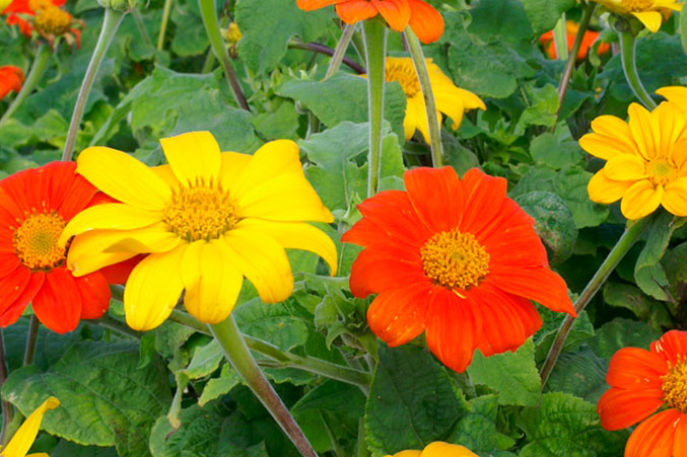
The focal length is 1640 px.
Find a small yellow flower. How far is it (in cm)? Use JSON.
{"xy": [199, 226], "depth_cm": 48.4}
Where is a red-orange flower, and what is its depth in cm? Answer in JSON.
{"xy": [452, 265], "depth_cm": 50.7}
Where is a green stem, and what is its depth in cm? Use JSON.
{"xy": [374, 97], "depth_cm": 56.3}
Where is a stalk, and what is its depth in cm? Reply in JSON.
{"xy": [214, 29], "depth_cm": 70.1}
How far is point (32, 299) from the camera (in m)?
0.506
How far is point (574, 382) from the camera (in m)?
0.611
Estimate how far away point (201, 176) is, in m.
0.505
